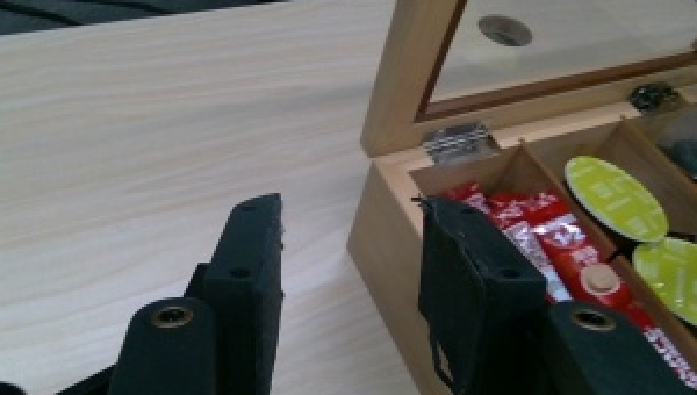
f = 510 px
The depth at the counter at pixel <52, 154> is 29.9 centimeters.
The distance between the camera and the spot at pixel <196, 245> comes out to 27.7 centimeters.
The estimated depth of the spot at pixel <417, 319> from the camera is 23.3 centimeters.
